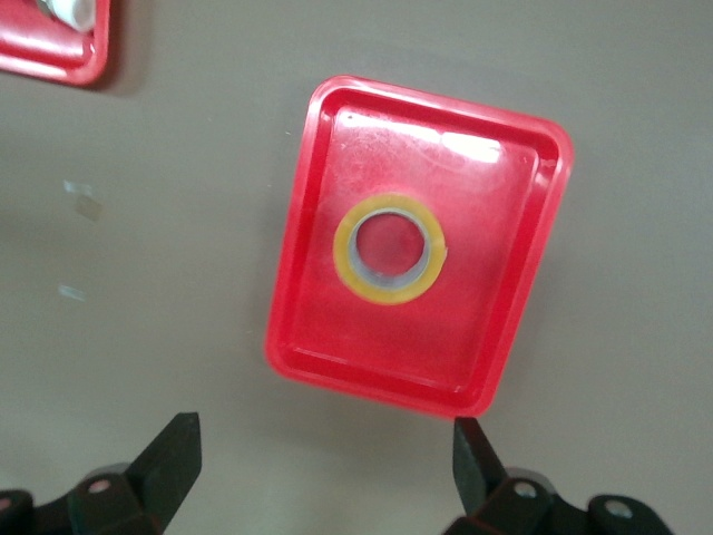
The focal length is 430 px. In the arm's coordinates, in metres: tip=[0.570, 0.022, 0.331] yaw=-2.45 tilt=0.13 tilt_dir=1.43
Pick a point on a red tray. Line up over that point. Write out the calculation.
Red tray: at (407, 172)
Going straight down, the gripper lands at: (374, 263)
Offset right in the picture ≈ 0.034 m
Offset up in the picture ≈ 0.099 m
Picture right, in the arm's axes = (cos(yaw), sin(yaw)) = (cos(-2.45), sin(-2.45)) = (-0.770, -0.638)
Picture up, in the arm's axes = (-sin(yaw), cos(yaw)) = (0.638, -0.770)
Move = offset right · picture right + offset up · picture up = 0.034 · (-0.770, -0.638) + 0.099 · (0.638, -0.770) = (0.037, -0.098) m
Target = tip + move = (0.570, 0.022) + (0.037, -0.098) = (0.607, -0.076) m
Length of the move = √(0.037² + (-0.098)²) = 0.105 m
Already lined up (within 0.02 m)? 0.105 ≥ 0.02, so no
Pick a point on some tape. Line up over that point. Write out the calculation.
Tape: at (374, 287)
Going straight down, the gripper lands at: (374, 263)
Offset right in the picture ≈ 0.001 m
Offset up in the picture ≈ -0.023 m
Picture right, in the arm's axes = (cos(yaw), sin(yaw)) = (cos(-2.45), sin(-2.45)) = (-0.770, -0.638)
Picture up, in the arm's axes = (-sin(yaw), cos(yaw)) = (0.638, -0.770)
Move = offset right · picture right + offset up · picture up = 0.001 · (-0.770, -0.638) + (-0.023) · (0.638, -0.770) = (-0.015, 0.017) m
Target = tip + move = (0.570, 0.022) + (-0.015, 0.017) = (0.555, 0.039) m
Length of the move = √((-0.015)² + 0.017²) = 0.023 m
Already lined up (within 0.02 m)? 0.023 ≥ 0.02, so no
